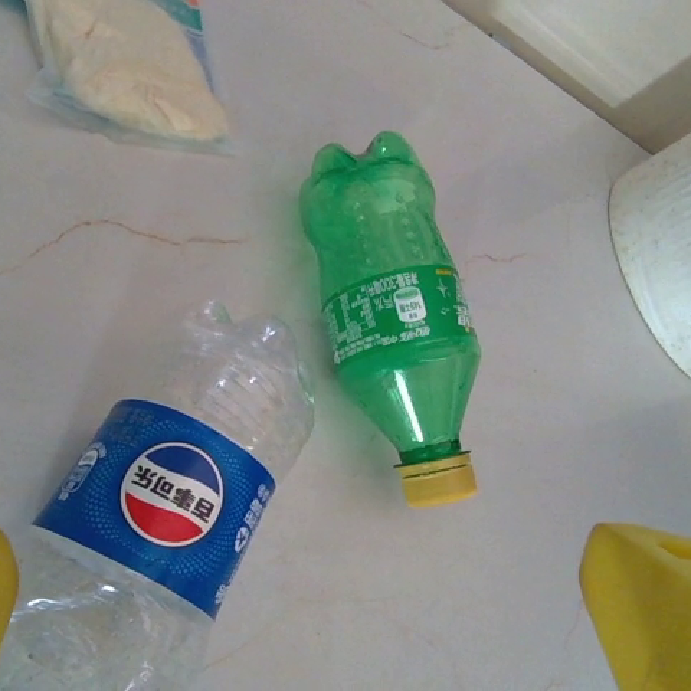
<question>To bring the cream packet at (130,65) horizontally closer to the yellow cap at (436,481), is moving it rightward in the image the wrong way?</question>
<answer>no</answer>
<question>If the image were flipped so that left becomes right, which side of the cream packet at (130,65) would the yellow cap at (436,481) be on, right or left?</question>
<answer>left</answer>
